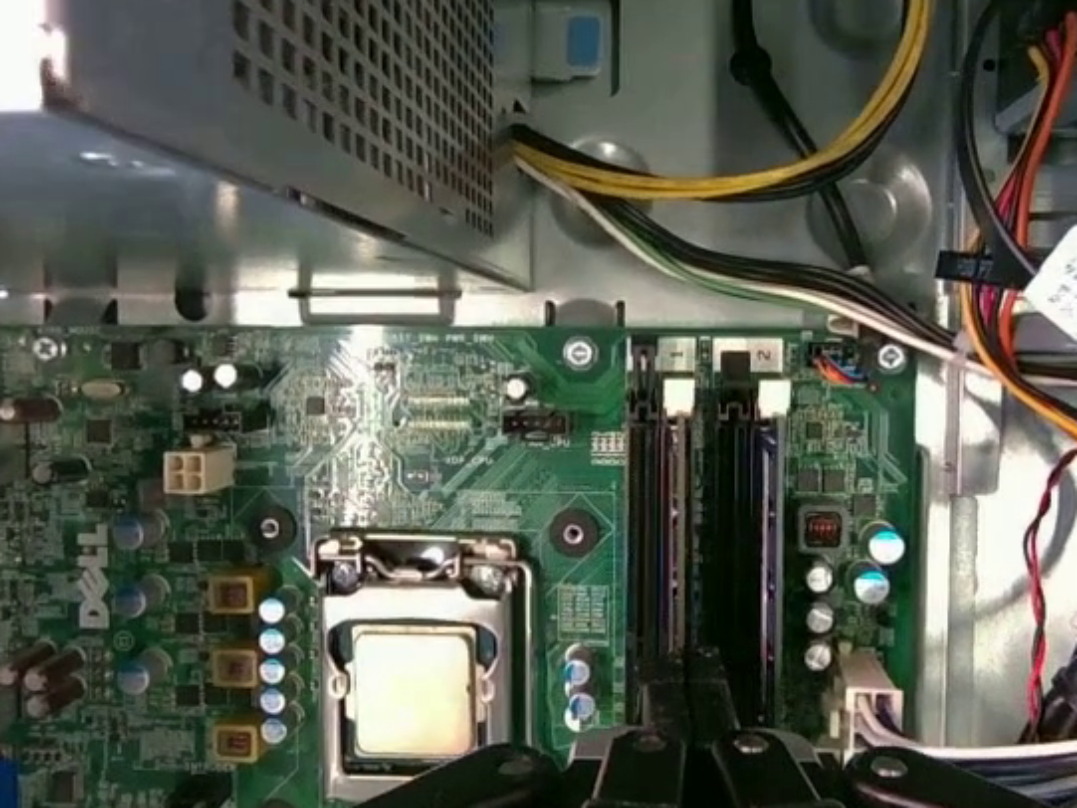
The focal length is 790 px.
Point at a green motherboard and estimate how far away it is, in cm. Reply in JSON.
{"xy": [315, 562], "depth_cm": 18.9}
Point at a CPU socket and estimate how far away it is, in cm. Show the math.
Pixel: (427, 611)
Edges: (323, 667), (532, 658)
Span in pixels = √((532 - 323)² + (667 - 658)²) = 209 px
Real span ≈ 5.0 cm
Depth = focal length × real span / span in pixels = 790 × 5.0 / 209 = 18.9 cm
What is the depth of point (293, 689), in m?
0.191
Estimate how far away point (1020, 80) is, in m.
0.171
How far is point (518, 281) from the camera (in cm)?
18.3
